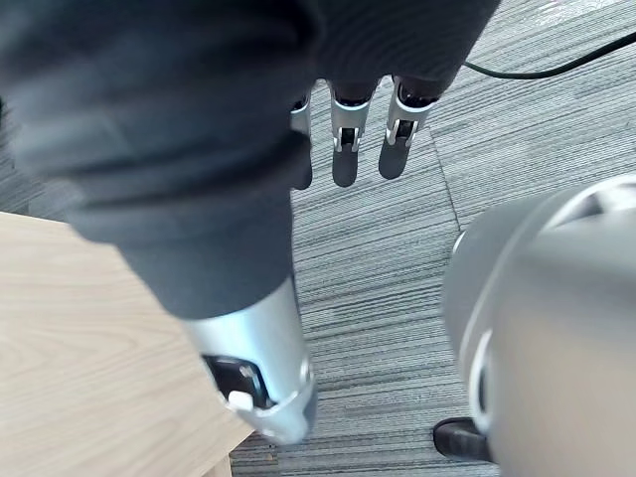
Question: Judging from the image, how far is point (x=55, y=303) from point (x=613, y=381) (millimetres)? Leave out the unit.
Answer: 560

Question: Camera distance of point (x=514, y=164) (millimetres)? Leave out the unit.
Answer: 560

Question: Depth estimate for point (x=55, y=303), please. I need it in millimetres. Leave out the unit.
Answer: 424

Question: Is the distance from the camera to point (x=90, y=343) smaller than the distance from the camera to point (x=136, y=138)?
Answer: no

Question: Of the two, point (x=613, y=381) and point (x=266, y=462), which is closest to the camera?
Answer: point (x=613, y=381)

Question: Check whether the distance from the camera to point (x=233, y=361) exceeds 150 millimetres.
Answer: no

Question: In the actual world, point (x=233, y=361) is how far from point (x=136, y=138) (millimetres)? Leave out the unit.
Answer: 45

